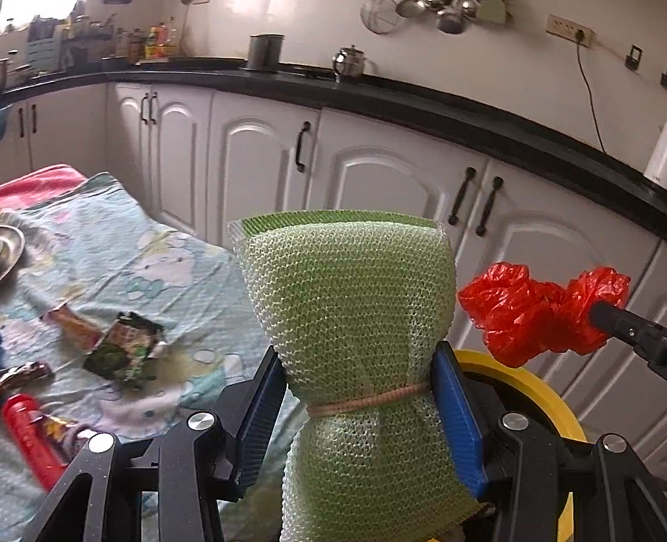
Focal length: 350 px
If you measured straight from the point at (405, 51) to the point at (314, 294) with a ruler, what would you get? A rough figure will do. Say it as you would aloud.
one thousand two hundred ninety-three millimetres
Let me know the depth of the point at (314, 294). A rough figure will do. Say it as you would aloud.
one hundred nine millimetres
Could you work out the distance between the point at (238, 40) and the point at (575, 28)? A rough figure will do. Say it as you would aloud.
one thousand four hundred eighty-three millimetres
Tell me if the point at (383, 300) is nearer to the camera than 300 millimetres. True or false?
true
